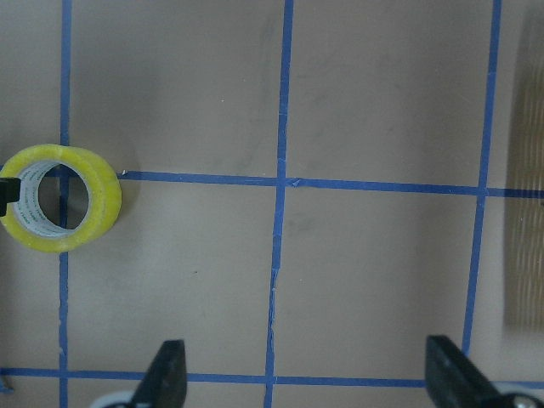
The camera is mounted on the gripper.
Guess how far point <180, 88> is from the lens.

43.9 cm

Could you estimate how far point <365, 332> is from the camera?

47.6 cm

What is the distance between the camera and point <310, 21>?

43.7 cm

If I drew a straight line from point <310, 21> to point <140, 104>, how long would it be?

21.1 cm

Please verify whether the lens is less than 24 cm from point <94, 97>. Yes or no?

no

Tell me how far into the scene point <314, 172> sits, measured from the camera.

45.4 cm

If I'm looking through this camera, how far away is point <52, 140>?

44.1 cm

